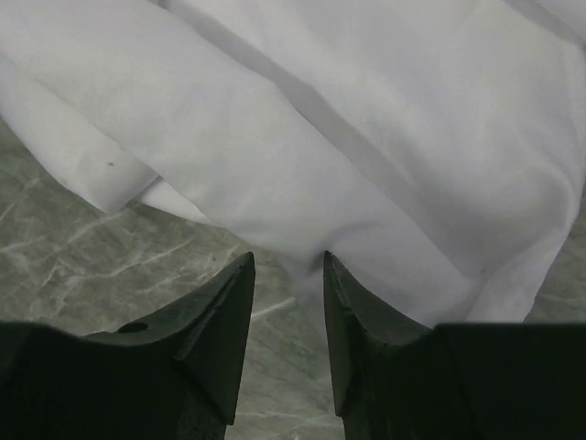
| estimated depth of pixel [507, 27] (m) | 0.133 |
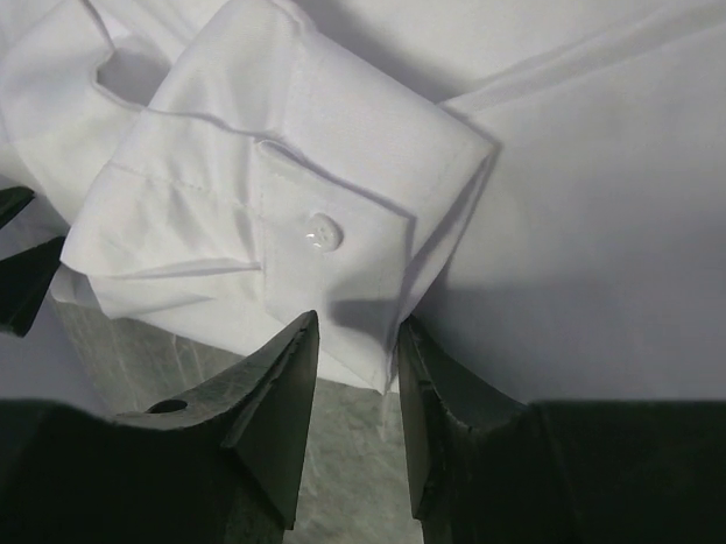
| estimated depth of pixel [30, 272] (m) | 0.354 |
